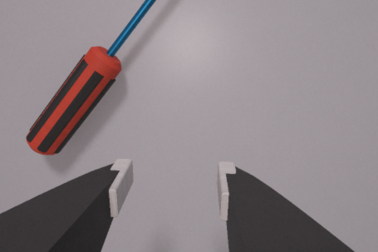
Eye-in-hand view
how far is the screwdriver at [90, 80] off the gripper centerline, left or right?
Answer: Should be 2 in to the left.
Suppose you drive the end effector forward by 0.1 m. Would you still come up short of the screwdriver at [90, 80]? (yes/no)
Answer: No
